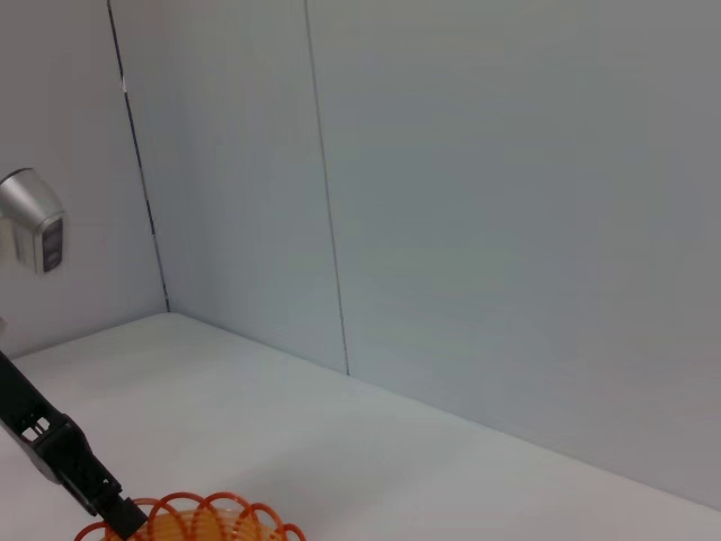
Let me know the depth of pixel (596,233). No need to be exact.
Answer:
45 centimeters
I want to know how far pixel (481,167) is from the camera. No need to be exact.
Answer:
50 centimeters
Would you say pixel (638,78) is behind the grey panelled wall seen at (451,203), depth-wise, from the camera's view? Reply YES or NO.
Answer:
NO
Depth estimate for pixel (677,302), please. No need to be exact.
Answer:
42 centimeters
